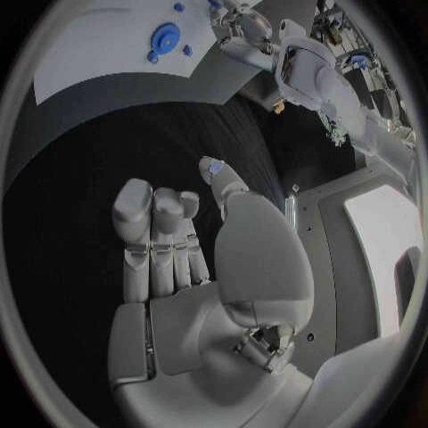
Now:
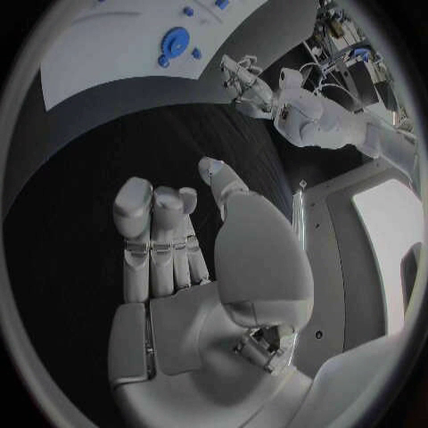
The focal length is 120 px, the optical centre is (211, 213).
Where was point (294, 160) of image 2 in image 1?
[287, 164]
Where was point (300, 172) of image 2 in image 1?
[293, 176]
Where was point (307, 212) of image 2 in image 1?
[299, 216]
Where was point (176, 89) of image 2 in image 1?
[167, 87]
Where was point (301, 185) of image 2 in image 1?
[294, 189]
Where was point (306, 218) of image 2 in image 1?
[298, 222]
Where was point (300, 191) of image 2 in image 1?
[292, 195]
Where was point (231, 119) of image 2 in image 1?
[225, 121]
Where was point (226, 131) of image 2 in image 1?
[219, 132]
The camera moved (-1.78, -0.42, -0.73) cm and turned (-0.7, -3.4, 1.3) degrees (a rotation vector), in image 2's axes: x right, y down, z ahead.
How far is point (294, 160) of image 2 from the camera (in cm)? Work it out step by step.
Same point in image 1: (287, 164)
Lens distortion: too large to triangulate
Depth by eye ≈ 207.2 cm
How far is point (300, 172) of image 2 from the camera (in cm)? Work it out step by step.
Same point in image 1: (293, 176)
Lens distortion: too large to triangulate
Depth by eye ≈ 207.9 cm
